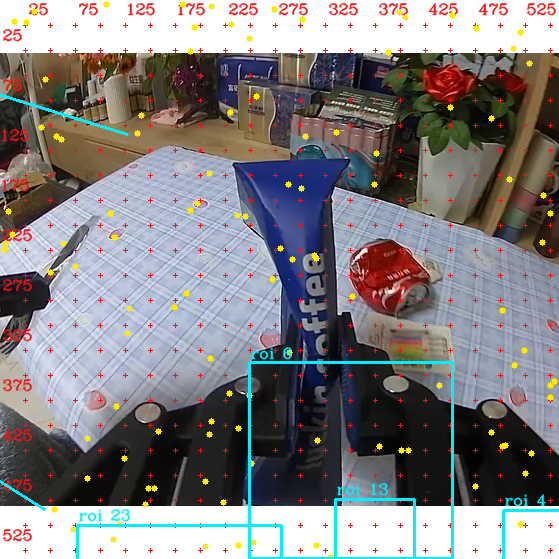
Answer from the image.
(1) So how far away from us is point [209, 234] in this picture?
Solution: 484 millimeters
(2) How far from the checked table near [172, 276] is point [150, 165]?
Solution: 389 millimeters
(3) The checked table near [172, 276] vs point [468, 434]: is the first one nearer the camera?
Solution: no
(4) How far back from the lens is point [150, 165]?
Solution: 667 millimeters
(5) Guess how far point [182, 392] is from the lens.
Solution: 302 millimeters
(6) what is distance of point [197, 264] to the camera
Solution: 436 millimeters
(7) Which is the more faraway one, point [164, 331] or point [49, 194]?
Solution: point [49, 194]
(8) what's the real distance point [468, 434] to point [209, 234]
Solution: 461 millimeters
